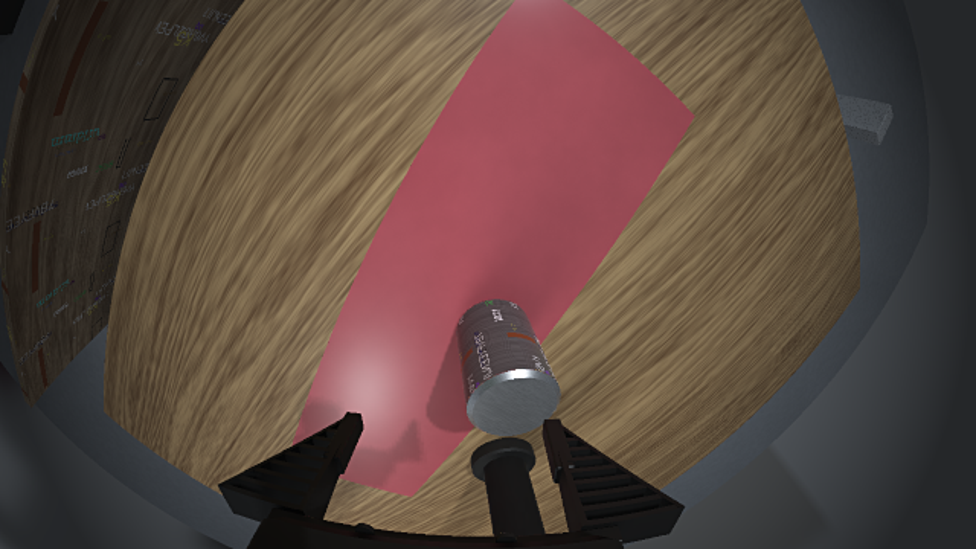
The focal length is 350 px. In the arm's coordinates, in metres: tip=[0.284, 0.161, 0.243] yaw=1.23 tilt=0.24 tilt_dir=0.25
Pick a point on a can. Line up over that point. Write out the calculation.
Can: pixel (504, 369)
Spot straight below the gripper: (437, 243)
Offset right in the image: about 0.043 m
Offset up in the image: about -0.057 m
Image right, in the arm's axes = (cos(yaw), sin(yaw)) = (cos(1.23), sin(1.23)) = (0.334, 0.942)
Image up, in the arm's axes = (-sin(yaw), cos(yaw)) = (-0.942, 0.334)
Move = offset right * image right + offset up * image up = 0.043 * (0.334, 0.942) + (-0.057) * (-0.942, 0.334) = (0.068, 0.021) m
Target = tip + move = (0.284, 0.161) + (0.068, 0.021) = (0.352, 0.182) m
Length of the move = sqrt(0.068^2 + 0.021^2) = 0.071 m
Already lined up (within 0.02 m)? 0.071 >= 0.02, so no
